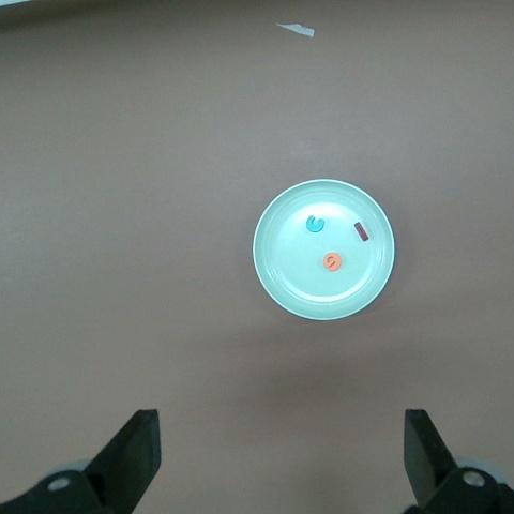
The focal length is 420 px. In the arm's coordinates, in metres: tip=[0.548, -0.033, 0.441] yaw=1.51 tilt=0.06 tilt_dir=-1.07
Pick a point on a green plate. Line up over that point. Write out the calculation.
Green plate: at (319, 218)
Where the gripper would land: (318, 268)
Offset right in the image ≈ 0.003 m
Offset up in the image ≈ 0.070 m
Image right, in the arm's axes = (cos(yaw), sin(yaw)) = (cos(1.51), sin(1.51)) = (0.061, 0.998)
Image up, in the arm's axes = (-sin(yaw), cos(yaw)) = (-0.998, 0.061)
Move = offset right × image right + offset up × image up = 0.003 × (0.061, 0.998) + 0.070 × (-0.998, 0.061) = (-0.070, 0.007) m
Target = tip + move = (0.548, -0.033) + (-0.070, 0.007) = (0.478, -0.026) m
Distance to move = √((-0.070)² + 0.007²) = 0.070 m
Lined up before the move (within 0.02 m)? 0.070 ≥ 0.02, so no
